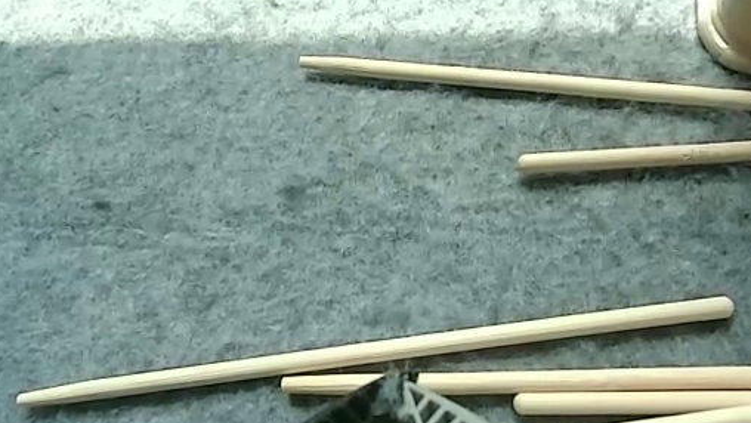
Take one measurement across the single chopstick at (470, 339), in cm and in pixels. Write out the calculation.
Physical span ≈ 19.3 cm
Edge pixels: (16, 398), (732, 306)
Span in the image = sqrt((732 - 16)^2 + (398 - 306)^2) = 722 px
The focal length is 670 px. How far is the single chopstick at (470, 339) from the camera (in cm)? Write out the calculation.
Distance from the camera = focal length * physical span / span in the image = 670 * 19.3 / 722 = 17.9 cm
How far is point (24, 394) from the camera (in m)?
0.189
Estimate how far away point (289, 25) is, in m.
0.233
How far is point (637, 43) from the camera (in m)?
0.209
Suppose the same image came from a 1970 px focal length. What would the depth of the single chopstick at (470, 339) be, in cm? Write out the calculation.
Distance from the camera = focal length * physical span / span in the image = 1970 * 19.3 / 722 = 52.7 cm
